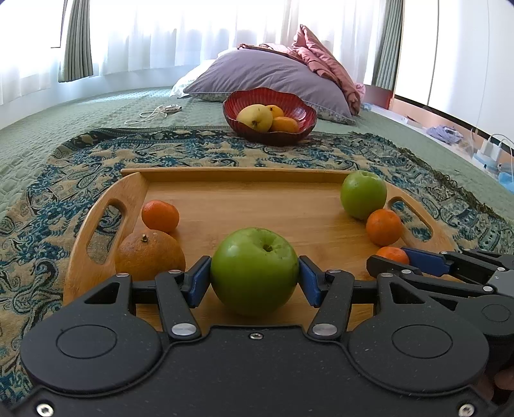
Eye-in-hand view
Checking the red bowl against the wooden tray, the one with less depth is the wooden tray.
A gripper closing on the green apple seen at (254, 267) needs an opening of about 0.049 m.
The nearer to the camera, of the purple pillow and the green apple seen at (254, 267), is the green apple.
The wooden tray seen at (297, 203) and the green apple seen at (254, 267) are 0.175 m apart.
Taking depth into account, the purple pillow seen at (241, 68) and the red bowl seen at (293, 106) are 0.436 m apart.
